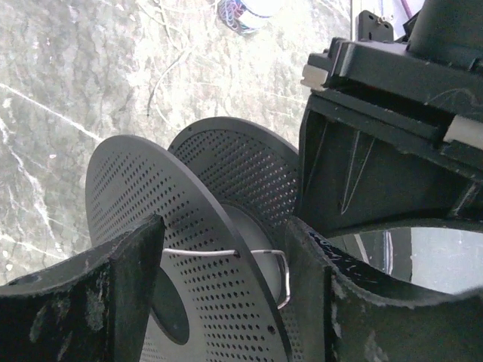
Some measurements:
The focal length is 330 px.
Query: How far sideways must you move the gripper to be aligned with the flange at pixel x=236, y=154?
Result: right: 0.5cm
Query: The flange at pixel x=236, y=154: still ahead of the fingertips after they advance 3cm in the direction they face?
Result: yes
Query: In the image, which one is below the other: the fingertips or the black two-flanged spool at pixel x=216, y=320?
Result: the black two-flanged spool at pixel x=216, y=320
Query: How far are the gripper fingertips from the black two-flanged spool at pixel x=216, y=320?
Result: 4.4cm
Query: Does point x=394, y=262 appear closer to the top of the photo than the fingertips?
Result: no
